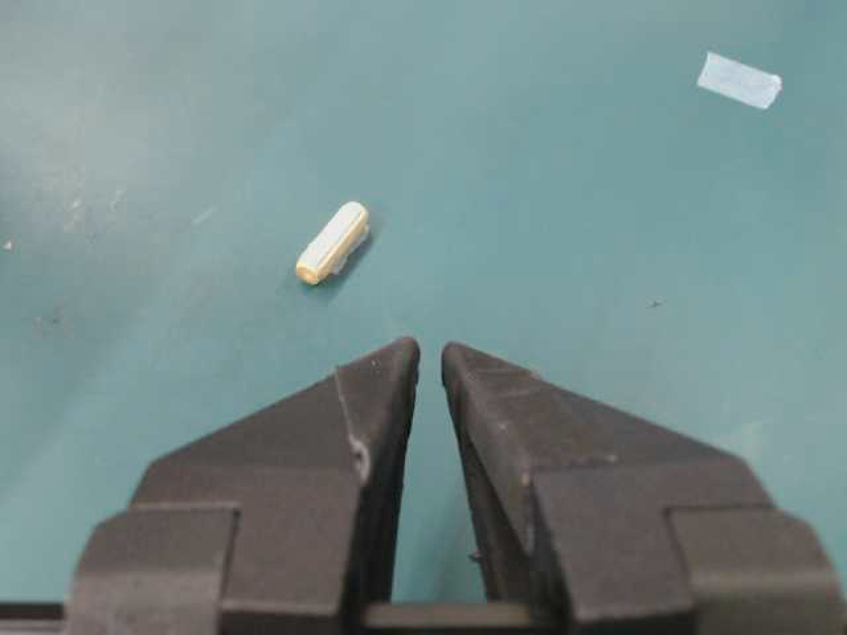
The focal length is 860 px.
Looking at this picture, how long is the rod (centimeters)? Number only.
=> 2.5
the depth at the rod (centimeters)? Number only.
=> 20.4
